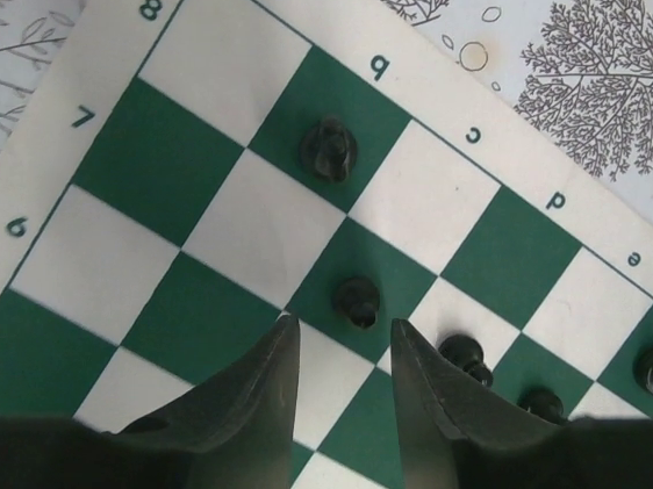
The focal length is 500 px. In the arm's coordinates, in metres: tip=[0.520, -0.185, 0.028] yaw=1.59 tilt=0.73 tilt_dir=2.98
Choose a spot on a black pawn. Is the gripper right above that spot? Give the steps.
Black pawn: at (357, 300)
Spot straight below the gripper: (342, 317)
Error right in the picture: about 0.005 m
Error up in the picture: about 0.006 m
Picture right, in the arm's axes = (cos(yaw), sin(yaw)) = (cos(1.59), sin(1.59)) = (-0.019, 1.000)
Picture up, in the arm's axes = (-sin(yaw), cos(yaw)) = (-1.000, -0.019)
Move = error right * picture right + error up * picture up = 0.005 * (-0.019, 1.000) + 0.006 * (-1.000, -0.019) = (-0.006, 0.005) m
New position = tip + move = (0.520, -0.185) + (-0.006, 0.005) = (0.514, -0.180) m
Distance to move = sqrt((-0.006)^2 + 0.005^2) = 0.008 m
Lined up (within 0.02 m)? 0.008 < 0.02, so yes
